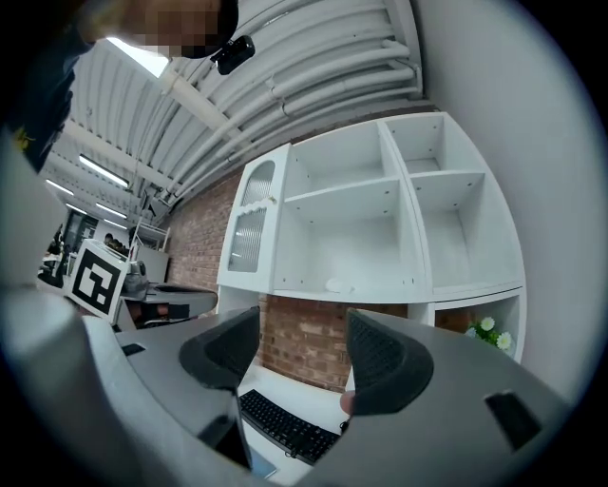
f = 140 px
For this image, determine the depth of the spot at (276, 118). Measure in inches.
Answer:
37.9
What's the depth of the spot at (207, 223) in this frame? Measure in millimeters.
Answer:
1457
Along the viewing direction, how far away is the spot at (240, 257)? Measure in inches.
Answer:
20.4
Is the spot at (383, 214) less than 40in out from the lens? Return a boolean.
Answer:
True
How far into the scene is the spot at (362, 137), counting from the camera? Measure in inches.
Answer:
20.3
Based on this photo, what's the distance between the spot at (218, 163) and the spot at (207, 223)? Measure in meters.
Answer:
0.737
